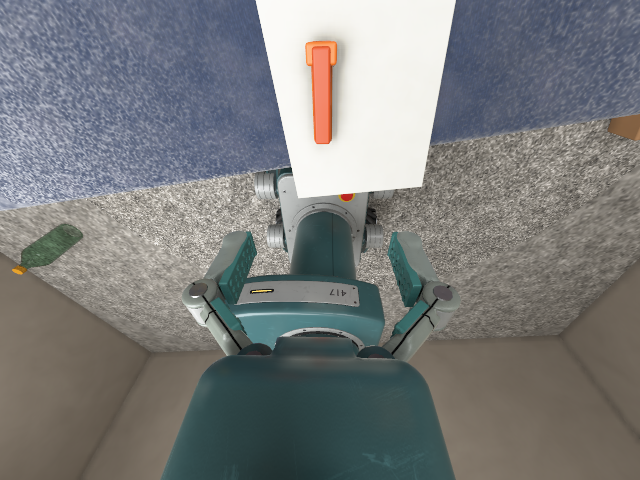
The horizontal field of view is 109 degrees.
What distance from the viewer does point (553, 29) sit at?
217 mm

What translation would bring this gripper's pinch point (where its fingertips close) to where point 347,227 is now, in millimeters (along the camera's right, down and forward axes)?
(78, -36, 532)

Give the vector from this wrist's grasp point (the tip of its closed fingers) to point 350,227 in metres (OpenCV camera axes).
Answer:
(0.091, -0.038, 0.565)

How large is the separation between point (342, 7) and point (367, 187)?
188 mm

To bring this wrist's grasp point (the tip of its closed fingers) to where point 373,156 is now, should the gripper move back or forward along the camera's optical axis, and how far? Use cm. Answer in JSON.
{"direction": "forward", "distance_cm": 17.9}

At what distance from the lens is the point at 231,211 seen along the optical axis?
1.244 metres

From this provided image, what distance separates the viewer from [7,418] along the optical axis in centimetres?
147.3

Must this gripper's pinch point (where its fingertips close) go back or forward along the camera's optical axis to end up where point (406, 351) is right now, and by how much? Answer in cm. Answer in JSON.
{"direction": "back", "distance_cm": 4.7}

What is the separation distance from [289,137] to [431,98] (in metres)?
0.168

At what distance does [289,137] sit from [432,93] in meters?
0.169

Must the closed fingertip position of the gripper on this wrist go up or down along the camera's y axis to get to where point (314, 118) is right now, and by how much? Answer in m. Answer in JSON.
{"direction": "up", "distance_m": 0.136}

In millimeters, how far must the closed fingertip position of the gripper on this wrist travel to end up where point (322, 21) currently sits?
229

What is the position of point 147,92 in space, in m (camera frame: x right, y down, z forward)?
(-0.198, -0.169, 0.262)

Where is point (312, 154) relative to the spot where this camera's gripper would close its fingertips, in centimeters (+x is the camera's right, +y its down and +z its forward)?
(-1.1, -11.3, 18.0)

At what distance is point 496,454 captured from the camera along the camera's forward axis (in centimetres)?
152.7

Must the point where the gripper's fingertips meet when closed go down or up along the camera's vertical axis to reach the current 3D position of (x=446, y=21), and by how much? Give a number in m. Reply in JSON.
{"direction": "up", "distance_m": 0.205}

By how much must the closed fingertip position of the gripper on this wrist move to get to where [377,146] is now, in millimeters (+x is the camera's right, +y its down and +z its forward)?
(72, -120, 170)

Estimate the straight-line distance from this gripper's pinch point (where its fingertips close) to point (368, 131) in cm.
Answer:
21.6

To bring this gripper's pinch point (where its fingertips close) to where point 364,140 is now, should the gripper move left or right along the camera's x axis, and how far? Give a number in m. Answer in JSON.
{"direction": "right", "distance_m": 0.055}

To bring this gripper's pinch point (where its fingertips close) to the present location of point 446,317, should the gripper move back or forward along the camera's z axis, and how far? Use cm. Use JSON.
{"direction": "back", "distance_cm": 3.7}
